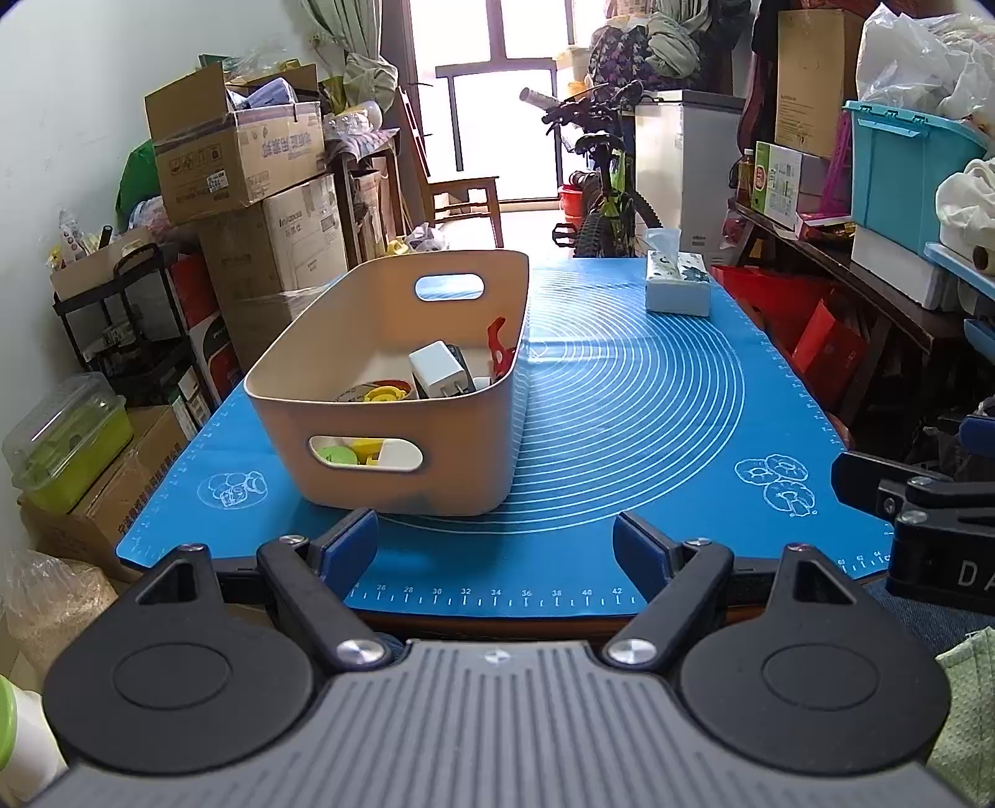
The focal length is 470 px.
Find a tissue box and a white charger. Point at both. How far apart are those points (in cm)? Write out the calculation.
Tissue box: at (678, 283), depth ≈ 56.5 cm
White charger: at (437, 371), depth ≈ 37.7 cm
Difference in the image plane ≈ 31.6 cm
Depth difference = 56.5 - 37.7 = 18.8 cm
Distance = √(difference in the image plane² + depth difference²) = √(31.6² + 18.8²) = 36.8 cm
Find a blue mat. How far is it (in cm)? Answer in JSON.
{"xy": [653, 398], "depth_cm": 44.0}
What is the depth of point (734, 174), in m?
1.285
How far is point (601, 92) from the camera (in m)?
1.380
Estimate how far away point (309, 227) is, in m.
1.136
